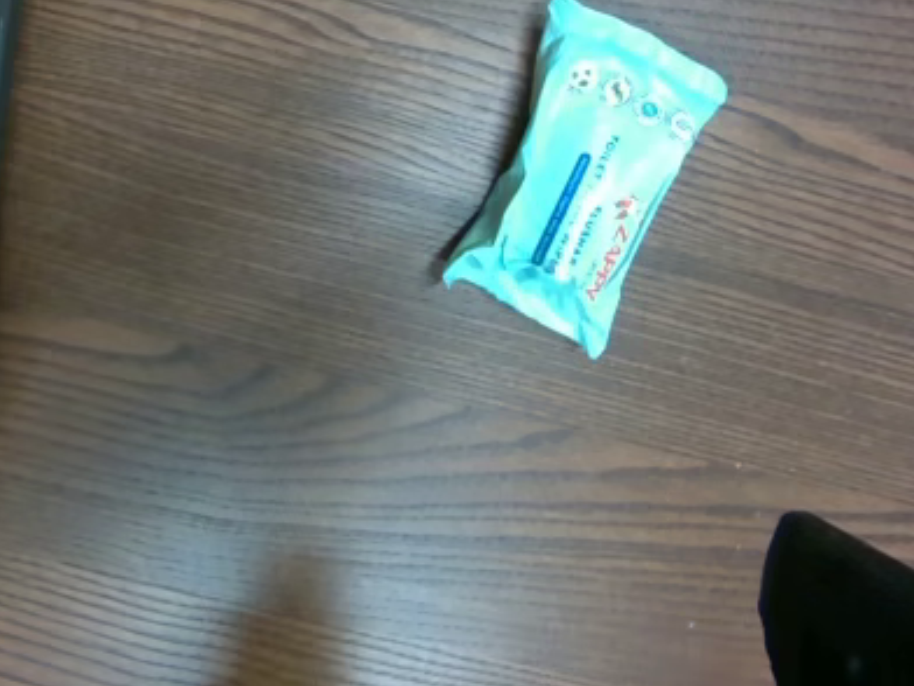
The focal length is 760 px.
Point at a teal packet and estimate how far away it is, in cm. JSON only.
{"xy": [626, 99], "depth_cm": 30.2}
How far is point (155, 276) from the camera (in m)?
0.342
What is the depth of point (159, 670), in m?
0.373
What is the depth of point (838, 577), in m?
0.076
